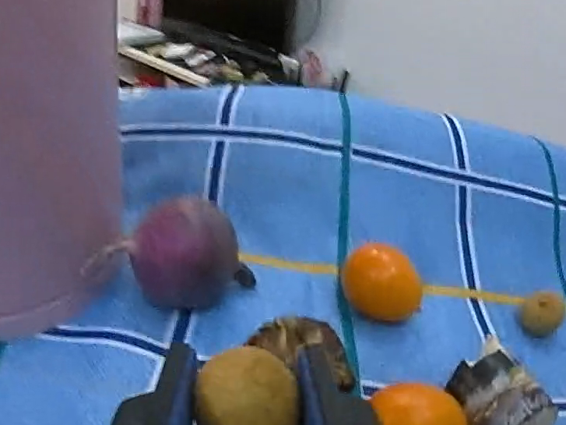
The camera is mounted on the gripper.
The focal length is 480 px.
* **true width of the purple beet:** 49 mm
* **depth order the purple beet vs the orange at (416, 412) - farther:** the purple beet
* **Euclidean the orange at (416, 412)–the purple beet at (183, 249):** 115 mm
